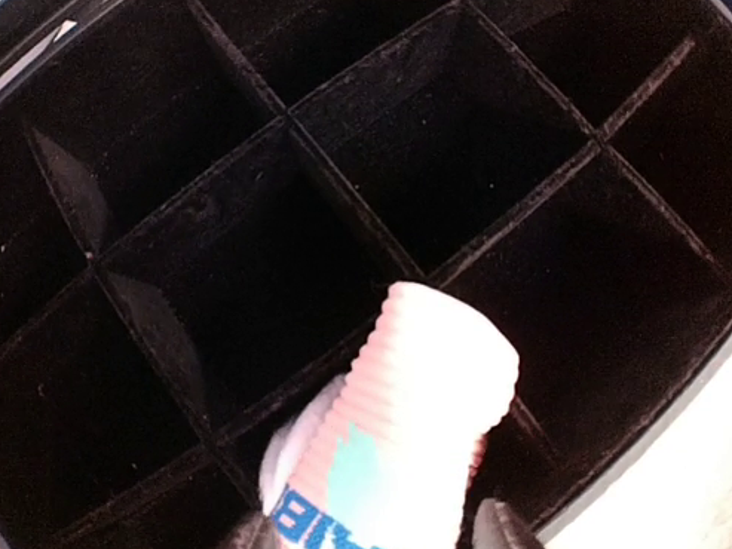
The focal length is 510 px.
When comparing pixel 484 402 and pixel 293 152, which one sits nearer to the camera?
pixel 484 402

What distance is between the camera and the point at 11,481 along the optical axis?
0.148m

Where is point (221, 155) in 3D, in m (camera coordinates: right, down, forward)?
(-0.066, -0.054, 0.222)

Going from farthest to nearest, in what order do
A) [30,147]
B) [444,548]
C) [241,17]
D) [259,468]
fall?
[241,17]
[30,147]
[259,468]
[444,548]

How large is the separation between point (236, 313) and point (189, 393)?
5.6 centimetres

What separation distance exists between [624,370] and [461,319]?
0.083 m

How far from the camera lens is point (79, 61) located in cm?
16.4

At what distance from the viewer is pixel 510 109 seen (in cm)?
19.9

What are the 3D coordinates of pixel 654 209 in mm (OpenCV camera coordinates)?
(106, -23, 167)

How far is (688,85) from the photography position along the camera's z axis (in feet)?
0.641

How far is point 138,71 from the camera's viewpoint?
192mm

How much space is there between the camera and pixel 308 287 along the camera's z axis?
8.42 inches

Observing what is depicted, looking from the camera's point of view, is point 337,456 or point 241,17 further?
point 241,17

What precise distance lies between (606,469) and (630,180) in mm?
102

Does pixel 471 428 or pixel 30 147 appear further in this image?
pixel 30 147

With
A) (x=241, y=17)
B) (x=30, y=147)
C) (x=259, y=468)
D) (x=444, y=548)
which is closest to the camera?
(x=444, y=548)

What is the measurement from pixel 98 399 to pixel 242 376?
0.070 m

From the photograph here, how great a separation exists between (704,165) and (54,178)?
293 millimetres

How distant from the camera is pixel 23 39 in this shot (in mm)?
148

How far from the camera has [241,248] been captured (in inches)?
8.48

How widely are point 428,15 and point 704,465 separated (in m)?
0.241

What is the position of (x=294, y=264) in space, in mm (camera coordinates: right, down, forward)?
(-30, -4, 215)

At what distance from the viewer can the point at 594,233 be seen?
210 millimetres
